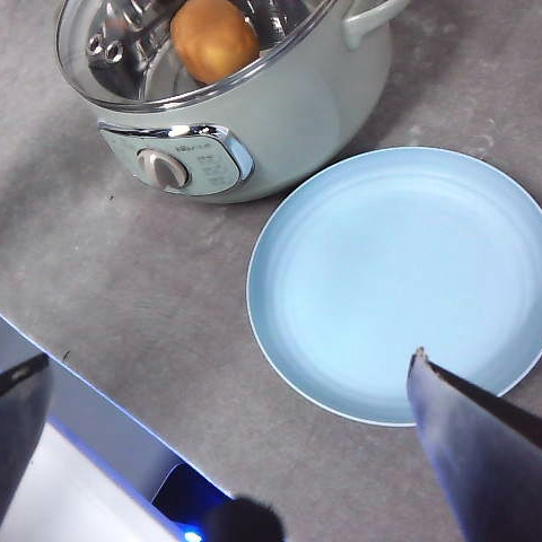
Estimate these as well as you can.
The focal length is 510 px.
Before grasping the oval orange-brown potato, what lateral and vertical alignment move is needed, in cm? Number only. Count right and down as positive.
(-1, -9)
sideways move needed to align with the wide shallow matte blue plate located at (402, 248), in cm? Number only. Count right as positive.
12
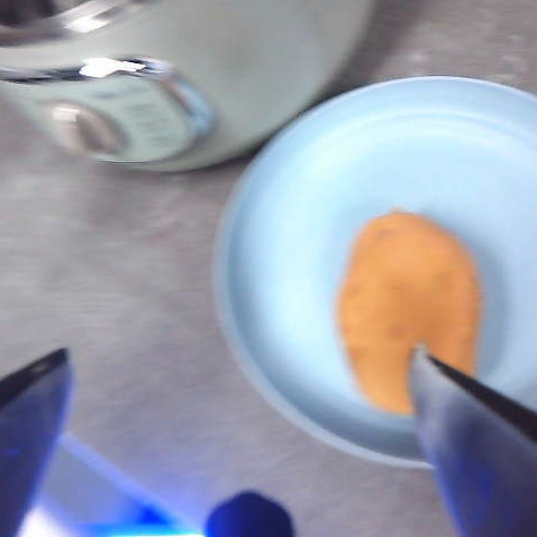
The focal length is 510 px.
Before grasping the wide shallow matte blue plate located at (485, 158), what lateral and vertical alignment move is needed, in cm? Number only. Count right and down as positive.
(13, -3)
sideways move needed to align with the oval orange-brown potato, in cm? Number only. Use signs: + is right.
7
